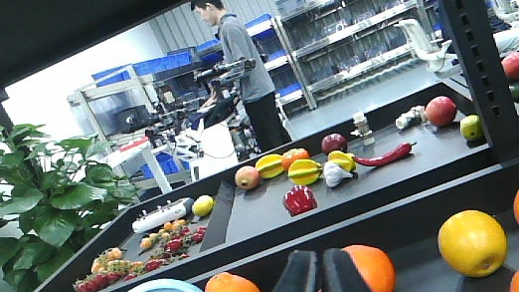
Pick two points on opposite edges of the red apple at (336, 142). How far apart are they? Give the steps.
Physical span: about 7.5 cm
Edge pixels: (321, 144), (346, 142)
Span in pixels = sqrt((346 - 321)^2 + (144 - 142)^2) = 25 px
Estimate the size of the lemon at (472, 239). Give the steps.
Physical span: about 8.2 cm
Edge pixels: (472, 210), (472, 276)
Span in pixels = 276 - 210 = 66 px
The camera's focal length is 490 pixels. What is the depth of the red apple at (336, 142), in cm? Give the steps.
Distance = focal length * physical span / span in pixels = 490 * 7.5 / 25 = 147.0 cm
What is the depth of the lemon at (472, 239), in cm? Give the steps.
Distance = focal length * physical span / span in pixels = 490 * 8.2 / 66 = 60.9 cm
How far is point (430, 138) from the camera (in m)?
1.267
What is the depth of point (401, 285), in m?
0.698
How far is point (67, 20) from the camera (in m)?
0.808
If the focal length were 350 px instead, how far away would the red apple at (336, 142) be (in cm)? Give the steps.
Distance = focal length * physical span / span in pixels = 350 * 7.5 / 25 = 105.0 cm
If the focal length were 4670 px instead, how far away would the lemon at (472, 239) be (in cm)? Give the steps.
Distance = focal length * physical span / span in pixels = 4670 * 8.2 / 66 = 580.2 cm
